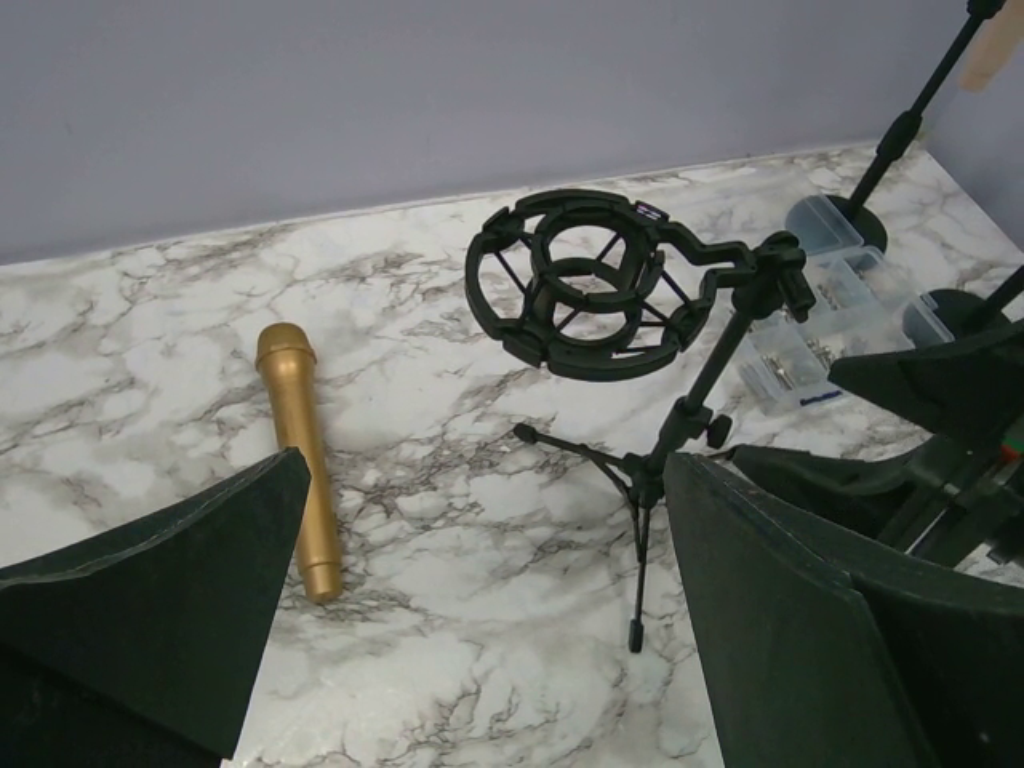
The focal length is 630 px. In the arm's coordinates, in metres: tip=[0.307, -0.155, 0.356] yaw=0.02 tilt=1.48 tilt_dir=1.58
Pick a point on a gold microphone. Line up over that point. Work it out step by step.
Gold microphone: at (285, 359)
Going straight down, the gripper lands at: (465, 697)
Offset right in the image: about -0.158 m
Offset up in the image: about 0.243 m
Image right, in the arm's axes = (cos(yaw), sin(yaw)) = (cos(0.02), sin(0.02)) = (1.000, 0.020)
Image up, in the arm's axes = (-sin(yaw), cos(yaw)) = (-0.020, 1.000)
Move = offset right * image right + offset up * image up = -0.158 * (1.000, 0.020) + 0.243 * (-0.020, 1.000) = (-0.163, 0.240) m
New position = tip + move = (0.307, -0.155) + (-0.163, 0.240) = (0.144, 0.085) m
Distance to move = sqrt((-0.163)^2 + 0.240^2) = 0.290 m
Already lined up (within 0.02 m)? 0.290 >= 0.02, so no
